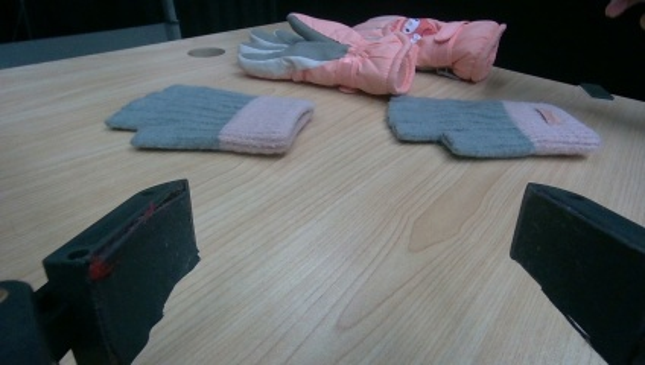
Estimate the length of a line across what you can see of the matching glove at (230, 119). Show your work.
Real size ≈ 15.8 cm
Endpoints: (115, 114), (305, 123)
Size in the image = sqrt((305 - 115)^2 + (123 - 114)^2) = 190 px
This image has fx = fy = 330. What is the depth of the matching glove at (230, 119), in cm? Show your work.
Depth = focal length * real size / size in the image = 330 * 15.8 / 190 = 27.4 cm
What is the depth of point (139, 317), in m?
0.067
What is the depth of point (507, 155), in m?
0.248
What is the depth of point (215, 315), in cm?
14.0
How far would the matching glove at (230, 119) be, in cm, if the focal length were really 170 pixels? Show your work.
Depth = focal length * real size / size in the image = 170 * 15.8 / 190 = 14.1 cm
